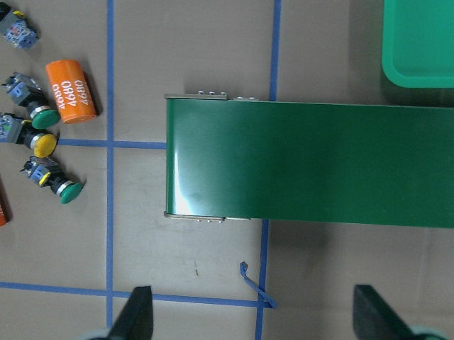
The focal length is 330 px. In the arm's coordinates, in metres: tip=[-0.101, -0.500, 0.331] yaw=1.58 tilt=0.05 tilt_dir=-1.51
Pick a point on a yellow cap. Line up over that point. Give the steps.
Yellow cap: pixel (45, 145)
Spot straight below the gripper: (249, 194)
Offset right in the image ≈ -0.294 m
Offset up in the image ≈ 0.062 m
Image right, in the arm's axes = (cos(yaw), sin(yaw)) = (cos(1.58), sin(1.58)) = (-0.009, 1.000)
Image up, in the arm's axes = (-sin(yaw), cos(yaw)) = (-1.000, -0.009)
Move = offset right × image right + offset up × image up = -0.294 × (-0.009, 1.000) + 0.062 × (-1.000, -0.009) = (-0.059, -0.295) m
New position = tip + move = (-0.101, -0.500) + (-0.059, -0.295) = (-0.160, -0.795) m
Length of the move = √((-0.059)² + (-0.295)²) = 0.301 m
Already lined up (within 0.02 m)? 0.301 ≥ 0.02, so no
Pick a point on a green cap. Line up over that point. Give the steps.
Green cap: pixel (45, 118)
Spot straight below the gripper: (249, 194)
Offset right in the image ≈ -0.287 m
Offset up in the image ≈ 0.100 m
Image right, in the arm's axes = (cos(yaw), sin(yaw)) = (cos(1.58), sin(1.58)) = (-0.009, 1.000)
Image up, in the arm's axes = (-sin(yaw), cos(yaw)) = (-1.000, -0.009)
Move = offset right × image right + offset up × image up = -0.287 × (-0.009, 1.000) + 0.100 × (-1.000, -0.009) = (-0.097, -0.288) m
New position = tip + move = (-0.101, -0.500) + (-0.097, -0.288) = (-0.198, -0.788) m
Length of the move = √((-0.097)² + (-0.288)²) = 0.304 m
Already lined up (within 0.02 m)? 0.304 ≥ 0.02, so no
